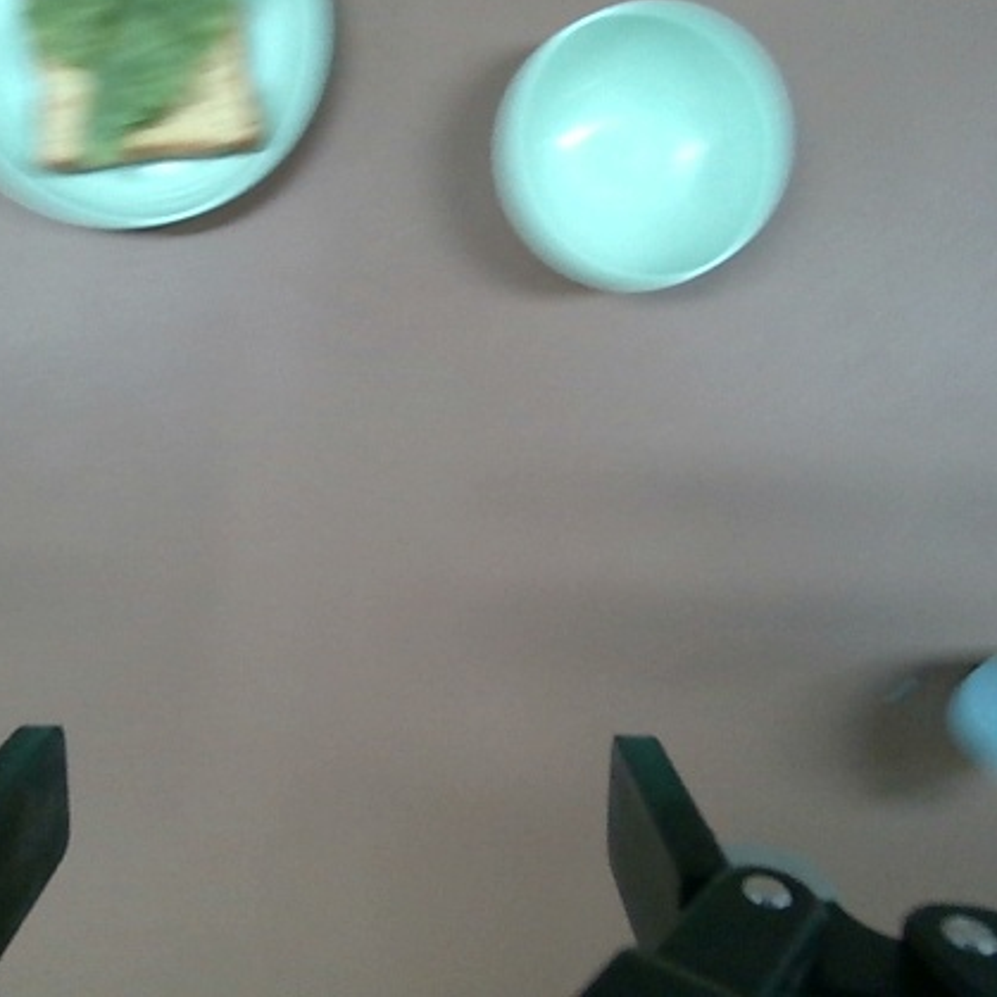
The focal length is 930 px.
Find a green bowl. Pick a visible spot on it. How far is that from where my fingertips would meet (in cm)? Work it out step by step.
Where the fingertips would meet: pixel (339, 785), depth ≈ 16.4 cm
Green bowl: pixel (641, 153), depth ≈ 48.6 cm
Ahead = object depth - fingertip depth = 48.6 - 16.4 = 32.2 cm
Right of the fingertips ≈ 13.9 cm
Down from the fingertips ≈ -21.2 cm
Straight-line distance = sqrt(ahead^2 + right^2 + down^2) = sqrt(32.2^2 + 13.9^2 + (-21.2)^2) = 41.0 cm
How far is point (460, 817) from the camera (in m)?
0.52
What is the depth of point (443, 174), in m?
0.50
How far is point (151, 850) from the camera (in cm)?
52.4
